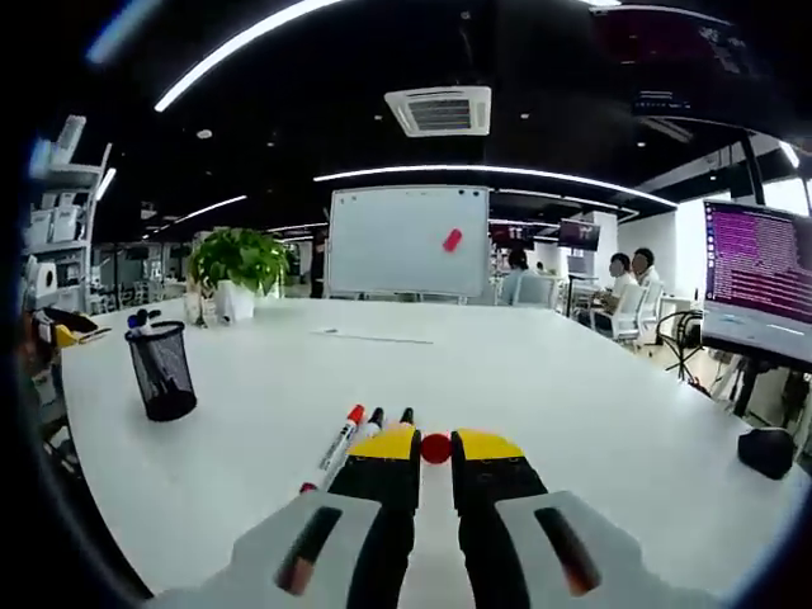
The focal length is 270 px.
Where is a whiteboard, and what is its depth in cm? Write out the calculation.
Pixel: (390, 231)
Edges: (406, 292), (410, 186)
Size in pixels = √((410 - 406)² + (292 - 186)²) = 106 px
Actual size ≈ 58.9 cm
Distance from the camera = focal length · actual size / size in pixels = 270 · 58.9 / 106 = 150.0 cm
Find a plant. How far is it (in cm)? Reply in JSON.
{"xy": [246, 256], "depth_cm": 64.0}
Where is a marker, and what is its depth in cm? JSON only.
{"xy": [331, 459], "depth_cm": 17.8}
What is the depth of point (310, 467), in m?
0.17
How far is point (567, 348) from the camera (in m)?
0.51
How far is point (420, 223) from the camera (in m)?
1.38
